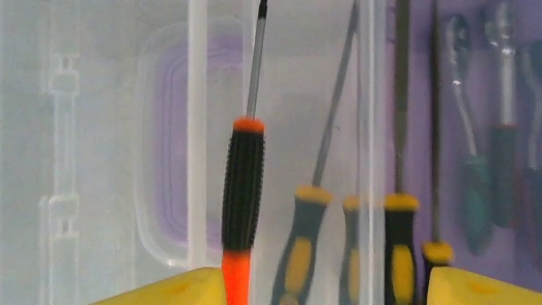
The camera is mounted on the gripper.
Operator: If objects are stored in an array ordered by image column, with index 0 at the left, which gets index 0: the black-and-orange handle located at (244, 218) or the plastic stand yellow-and-black-handled drivers located at (401, 249)?
Robot: the black-and-orange handle
Operator: If the picture were gradually cropped from its left side, which of the black-and-orange handle located at (244, 218) or the plastic stand yellow-and-black-handled drivers located at (401, 249) would survive longer?
Robot: the plastic stand yellow-and-black-handled drivers
